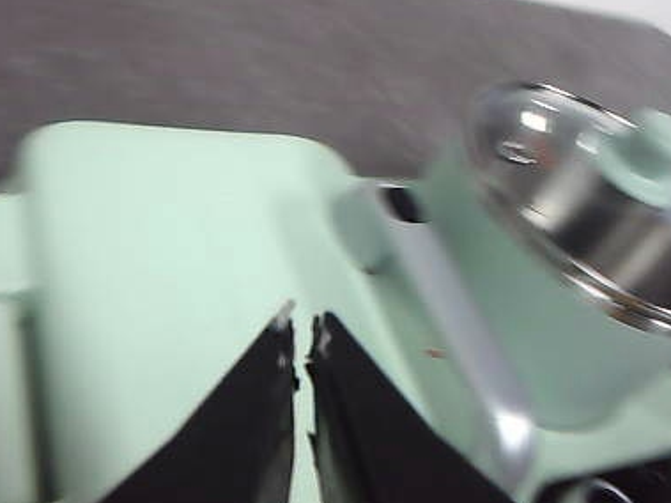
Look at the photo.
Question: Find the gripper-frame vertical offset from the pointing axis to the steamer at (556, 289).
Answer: The gripper should go 0.103 m down.

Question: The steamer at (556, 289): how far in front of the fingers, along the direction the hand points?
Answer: It's 0.191 m.

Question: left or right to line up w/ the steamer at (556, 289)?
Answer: From what I can see, right.

